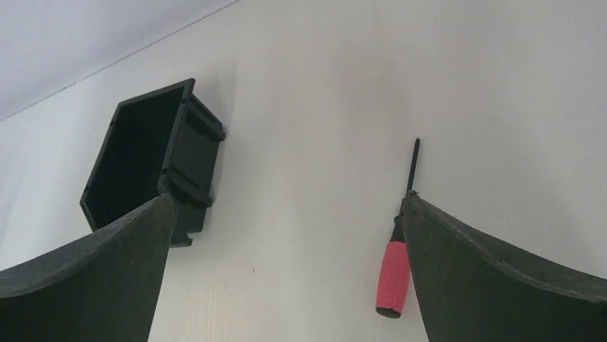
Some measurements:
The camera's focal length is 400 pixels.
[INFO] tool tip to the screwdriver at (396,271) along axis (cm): 4
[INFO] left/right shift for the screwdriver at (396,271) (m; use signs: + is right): +0.08
